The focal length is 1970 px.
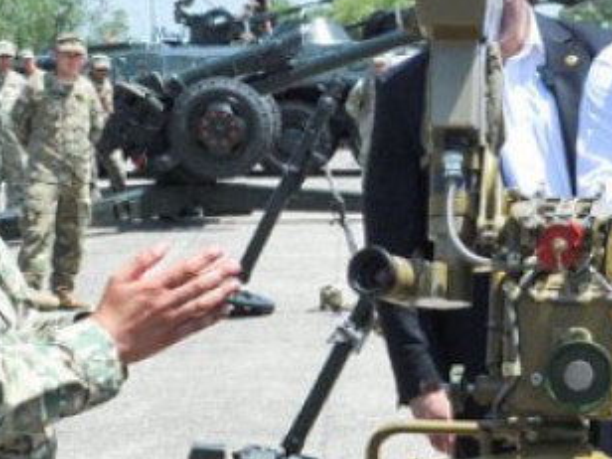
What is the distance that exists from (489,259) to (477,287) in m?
1.29

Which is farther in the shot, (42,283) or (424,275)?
(42,283)

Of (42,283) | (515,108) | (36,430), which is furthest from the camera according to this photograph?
(42,283)

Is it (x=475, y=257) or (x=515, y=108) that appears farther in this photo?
(x=515, y=108)

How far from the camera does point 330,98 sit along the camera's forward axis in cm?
722

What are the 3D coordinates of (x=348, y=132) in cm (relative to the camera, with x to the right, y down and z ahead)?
(28, -64, 1295)

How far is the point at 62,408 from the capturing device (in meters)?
2.63

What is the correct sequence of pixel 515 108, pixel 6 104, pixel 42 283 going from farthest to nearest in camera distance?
pixel 6 104
pixel 42 283
pixel 515 108

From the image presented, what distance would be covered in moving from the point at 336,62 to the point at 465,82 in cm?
1741

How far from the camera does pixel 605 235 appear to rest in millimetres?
2882

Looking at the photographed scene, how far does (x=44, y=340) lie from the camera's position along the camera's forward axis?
8.85ft

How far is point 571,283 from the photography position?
9.35ft

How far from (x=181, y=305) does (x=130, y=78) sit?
20.7 meters

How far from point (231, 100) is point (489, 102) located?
16451 mm

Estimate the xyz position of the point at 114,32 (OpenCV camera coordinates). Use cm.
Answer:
(-437, -449, 4502)

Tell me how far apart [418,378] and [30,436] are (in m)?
1.70

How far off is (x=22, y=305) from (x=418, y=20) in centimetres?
70

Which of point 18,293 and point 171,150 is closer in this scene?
point 18,293

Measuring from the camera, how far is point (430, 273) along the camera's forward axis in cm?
287

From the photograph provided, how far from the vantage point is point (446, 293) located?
2.90 m

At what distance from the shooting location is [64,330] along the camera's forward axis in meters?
2.71

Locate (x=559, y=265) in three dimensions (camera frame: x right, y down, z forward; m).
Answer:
(0.37, 0.05, 2.84)

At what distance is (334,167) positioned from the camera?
27795 mm
